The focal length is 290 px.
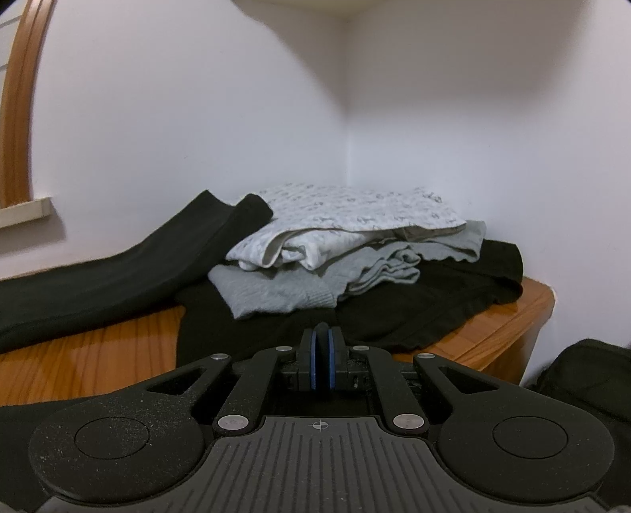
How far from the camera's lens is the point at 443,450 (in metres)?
0.041

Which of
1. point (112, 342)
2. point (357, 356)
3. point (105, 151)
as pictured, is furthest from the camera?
point (105, 151)

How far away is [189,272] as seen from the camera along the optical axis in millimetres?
248

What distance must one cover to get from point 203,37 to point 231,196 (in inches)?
11.71

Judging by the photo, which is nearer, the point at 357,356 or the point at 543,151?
the point at 357,356

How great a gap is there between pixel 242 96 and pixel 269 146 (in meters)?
0.101

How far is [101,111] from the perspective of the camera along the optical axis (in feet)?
1.082

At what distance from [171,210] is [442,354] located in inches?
17.54

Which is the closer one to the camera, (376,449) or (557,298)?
(376,449)

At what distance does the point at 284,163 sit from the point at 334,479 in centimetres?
50.1

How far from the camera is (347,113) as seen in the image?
0.523m

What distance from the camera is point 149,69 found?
350mm

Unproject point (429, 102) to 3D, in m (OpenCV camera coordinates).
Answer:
(0.164, -0.225, 0.368)

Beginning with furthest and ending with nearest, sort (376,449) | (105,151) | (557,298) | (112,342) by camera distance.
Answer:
(105,151) → (557,298) → (112,342) → (376,449)

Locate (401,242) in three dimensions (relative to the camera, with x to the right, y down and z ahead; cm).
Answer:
(7.8, -1.3, 26.3)

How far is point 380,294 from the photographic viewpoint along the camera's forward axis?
222 millimetres

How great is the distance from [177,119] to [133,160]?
9.7cm

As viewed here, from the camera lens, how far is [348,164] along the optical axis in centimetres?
55.3

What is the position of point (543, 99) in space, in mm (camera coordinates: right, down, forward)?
(256, -181, 225)

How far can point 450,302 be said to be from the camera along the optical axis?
221 millimetres

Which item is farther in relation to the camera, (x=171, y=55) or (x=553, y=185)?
(x=171, y=55)

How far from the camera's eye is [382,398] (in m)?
0.063

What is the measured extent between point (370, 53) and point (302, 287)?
1.529 feet
